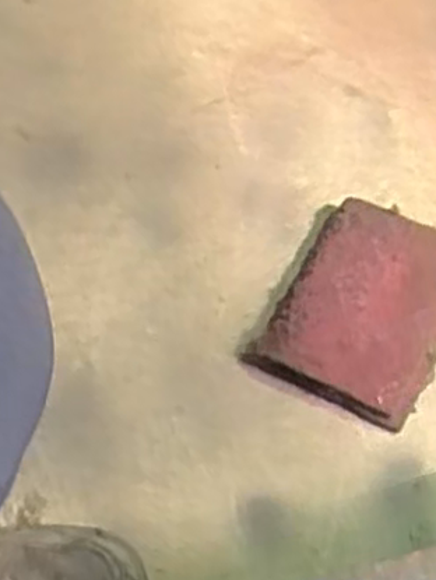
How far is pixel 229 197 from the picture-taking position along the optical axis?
2.493 feet

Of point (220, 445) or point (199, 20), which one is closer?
point (220, 445)

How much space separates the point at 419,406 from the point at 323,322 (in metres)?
0.09

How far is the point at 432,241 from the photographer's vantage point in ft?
2.30

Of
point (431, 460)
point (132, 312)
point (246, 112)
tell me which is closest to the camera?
point (431, 460)

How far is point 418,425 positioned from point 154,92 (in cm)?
35.1

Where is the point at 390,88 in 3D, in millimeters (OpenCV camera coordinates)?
(141, -163, 789)

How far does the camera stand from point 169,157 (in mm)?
784

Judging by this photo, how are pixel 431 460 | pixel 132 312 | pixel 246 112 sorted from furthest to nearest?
pixel 246 112 > pixel 132 312 > pixel 431 460

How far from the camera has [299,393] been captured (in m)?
0.69

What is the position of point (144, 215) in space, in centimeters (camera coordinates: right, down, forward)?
(-5.5, -5.6, 75.7)

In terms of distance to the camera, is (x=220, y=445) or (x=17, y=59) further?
(x=17, y=59)

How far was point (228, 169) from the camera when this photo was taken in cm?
77.7

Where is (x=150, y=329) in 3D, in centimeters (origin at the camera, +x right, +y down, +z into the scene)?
(-4.9, 3.0, 71.4)

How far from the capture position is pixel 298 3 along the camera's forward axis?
83.6cm

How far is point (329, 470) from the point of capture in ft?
2.15

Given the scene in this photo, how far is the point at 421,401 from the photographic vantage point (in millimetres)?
668

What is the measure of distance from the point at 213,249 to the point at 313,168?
10.9 centimetres

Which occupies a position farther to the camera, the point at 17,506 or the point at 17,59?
the point at 17,59

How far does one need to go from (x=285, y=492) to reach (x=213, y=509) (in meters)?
0.05

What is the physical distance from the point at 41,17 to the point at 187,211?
0.23 metres

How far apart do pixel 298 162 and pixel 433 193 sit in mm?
111

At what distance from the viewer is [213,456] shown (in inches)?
26.23
